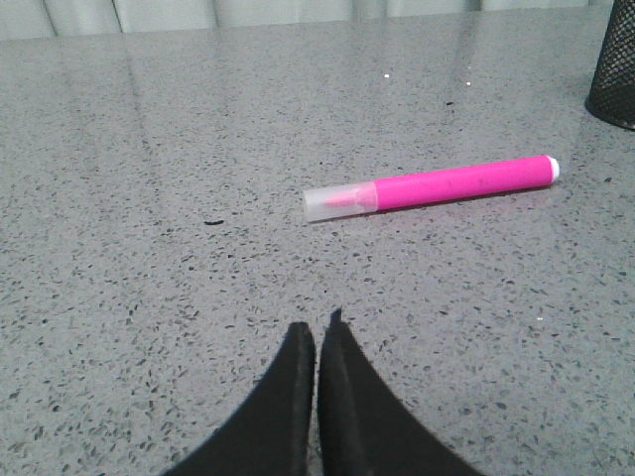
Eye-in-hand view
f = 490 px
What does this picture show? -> A bright pink marker with a clear cap lies on a speckled gray surface, with dark gripper fingers at the bottom and part of a black mesh object at the upper right.
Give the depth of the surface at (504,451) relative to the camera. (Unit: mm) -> Somewhere near 140 millimetres.
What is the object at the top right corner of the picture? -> It is part of a black mesh object, like a wire container.
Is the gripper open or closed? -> The gripper looks closed, or very nearly so.
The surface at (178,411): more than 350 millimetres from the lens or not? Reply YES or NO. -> NO.
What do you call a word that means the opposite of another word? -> An antonym
